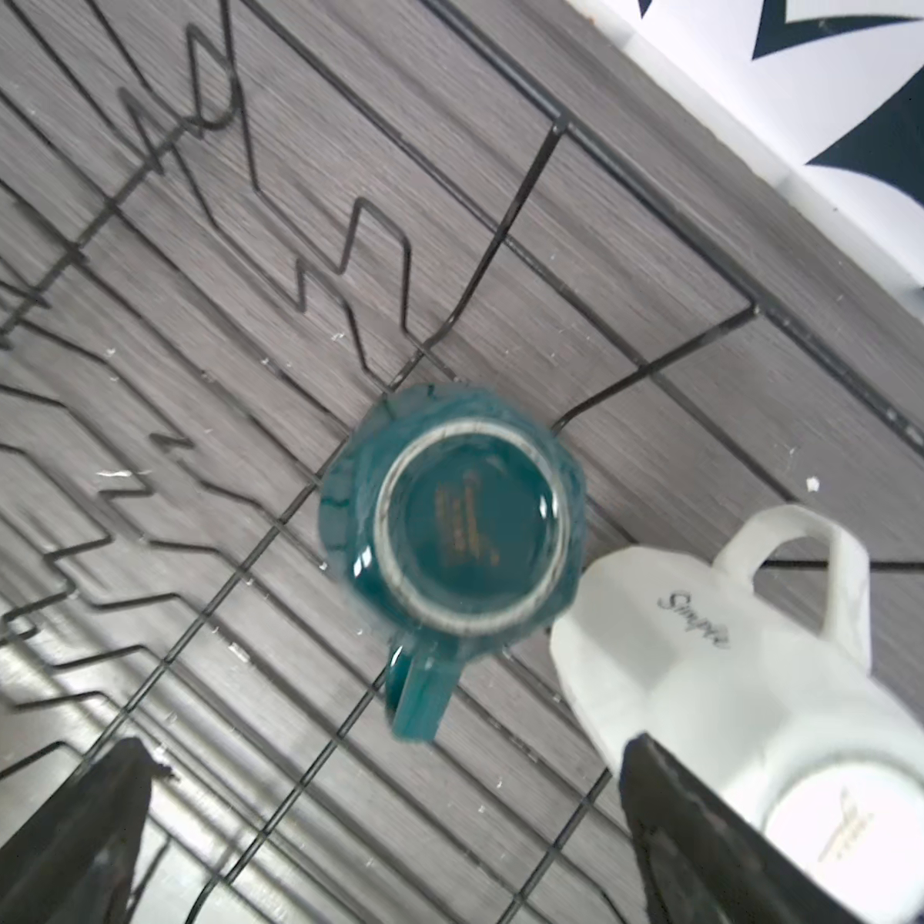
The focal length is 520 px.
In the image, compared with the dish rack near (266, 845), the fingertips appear higher.
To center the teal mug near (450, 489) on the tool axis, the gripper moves 1.6 centimetres right and 2.7 centimetres up.
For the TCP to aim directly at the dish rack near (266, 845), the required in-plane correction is 5.7 centimetres left and 17.7 centimetres down.
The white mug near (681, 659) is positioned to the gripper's right.
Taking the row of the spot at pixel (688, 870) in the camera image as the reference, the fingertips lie above it.
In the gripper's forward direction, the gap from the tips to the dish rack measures 8.5 centimetres.
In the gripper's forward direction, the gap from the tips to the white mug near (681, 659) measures 5.2 centimetres.
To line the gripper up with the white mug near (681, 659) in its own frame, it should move 8.9 centimetres right and 3.1 centimetres down.
